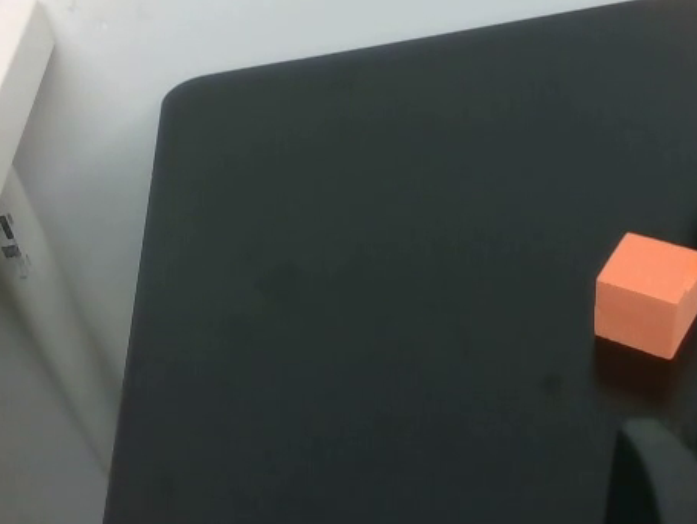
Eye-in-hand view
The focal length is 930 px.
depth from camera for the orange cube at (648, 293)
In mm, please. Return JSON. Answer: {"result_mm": 438}
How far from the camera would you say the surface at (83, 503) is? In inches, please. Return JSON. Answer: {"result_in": 45.9}
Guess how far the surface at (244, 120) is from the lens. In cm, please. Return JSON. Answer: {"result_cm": 67.9}
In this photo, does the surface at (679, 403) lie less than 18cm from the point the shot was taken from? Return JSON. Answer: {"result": false}
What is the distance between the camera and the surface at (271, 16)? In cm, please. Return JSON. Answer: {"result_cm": 72.6}
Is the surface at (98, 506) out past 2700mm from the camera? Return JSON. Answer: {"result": false}
